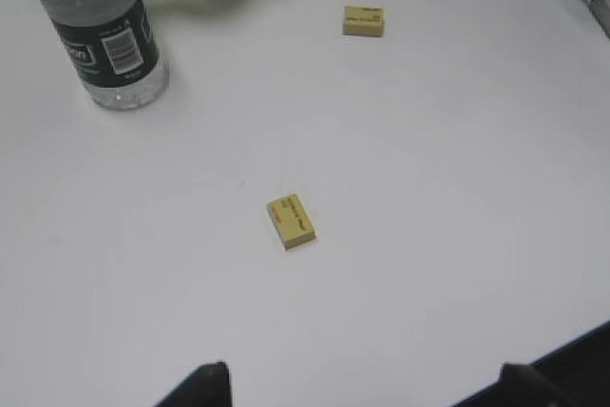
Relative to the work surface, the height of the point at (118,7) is 3.2 inches.
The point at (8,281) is 0.0 inches above the work surface.
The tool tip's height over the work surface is 8.5 inches.
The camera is 13.3 inches above the work surface.
